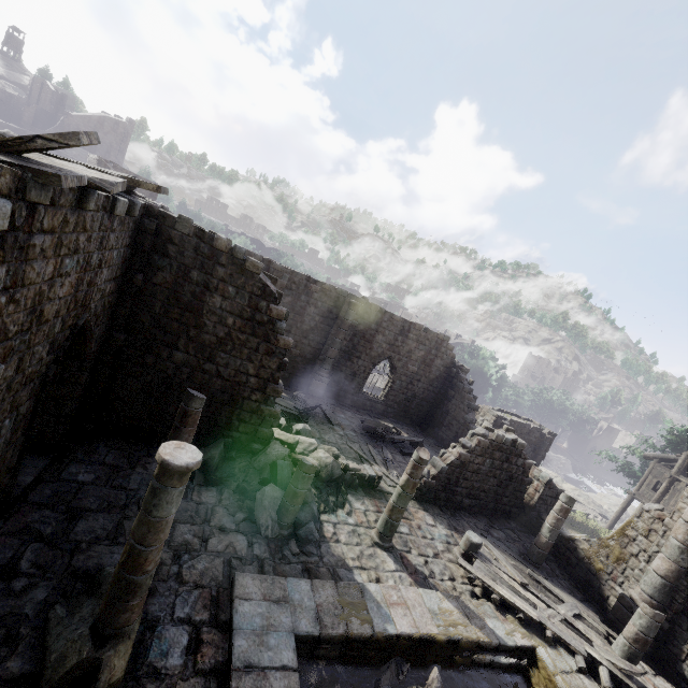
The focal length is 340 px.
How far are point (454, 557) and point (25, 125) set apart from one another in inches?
3381

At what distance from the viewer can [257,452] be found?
1159 centimetres

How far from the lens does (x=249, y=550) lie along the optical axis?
880cm

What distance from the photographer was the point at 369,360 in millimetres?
23125

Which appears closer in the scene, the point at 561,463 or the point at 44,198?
the point at 44,198

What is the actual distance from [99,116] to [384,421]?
80.9 metres

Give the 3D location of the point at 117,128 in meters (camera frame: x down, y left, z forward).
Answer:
(-42.80, 44.94, 68.31)

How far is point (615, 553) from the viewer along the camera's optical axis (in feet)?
43.2

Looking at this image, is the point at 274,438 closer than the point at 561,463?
Yes

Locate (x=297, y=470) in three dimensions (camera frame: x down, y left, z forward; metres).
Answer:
(3.52, 1.30, 9.59)

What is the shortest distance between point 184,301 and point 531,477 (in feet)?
57.0

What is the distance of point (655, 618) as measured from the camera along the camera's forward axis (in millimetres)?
9844

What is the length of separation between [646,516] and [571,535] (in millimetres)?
3163

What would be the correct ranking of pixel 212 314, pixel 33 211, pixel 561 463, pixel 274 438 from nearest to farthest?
pixel 33 211 → pixel 212 314 → pixel 274 438 → pixel 561 463

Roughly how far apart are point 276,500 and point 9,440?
6302mm

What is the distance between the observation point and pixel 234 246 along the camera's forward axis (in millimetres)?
10141

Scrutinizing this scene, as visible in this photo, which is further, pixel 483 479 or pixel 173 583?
pixel 483 479

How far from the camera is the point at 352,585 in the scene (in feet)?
28.5

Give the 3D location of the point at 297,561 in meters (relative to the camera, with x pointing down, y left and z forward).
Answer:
(5.75, 1.24, 9.09)

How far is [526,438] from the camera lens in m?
27.8

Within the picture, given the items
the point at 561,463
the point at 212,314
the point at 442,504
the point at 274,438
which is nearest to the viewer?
the point at 212,314

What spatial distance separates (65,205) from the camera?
5.38m

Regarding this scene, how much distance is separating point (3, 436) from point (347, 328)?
16857 millimetres
